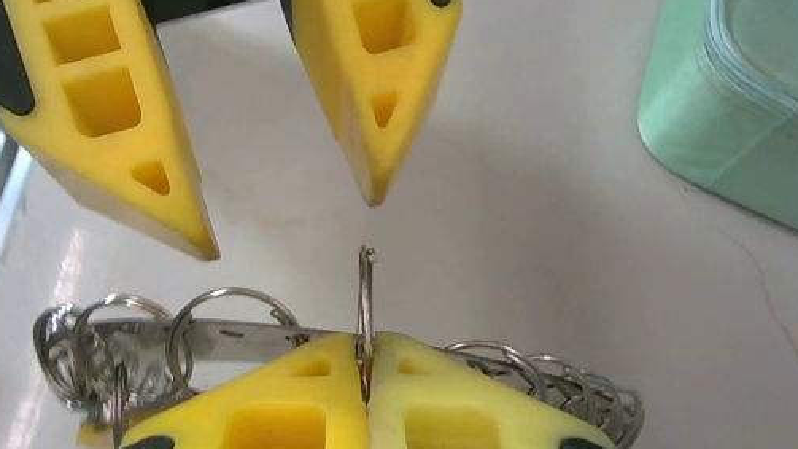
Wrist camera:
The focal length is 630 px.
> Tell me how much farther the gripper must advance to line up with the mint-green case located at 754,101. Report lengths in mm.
227mm
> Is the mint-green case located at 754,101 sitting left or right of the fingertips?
right
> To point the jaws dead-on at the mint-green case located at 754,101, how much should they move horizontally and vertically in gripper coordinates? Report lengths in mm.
199mm right, 50mm down
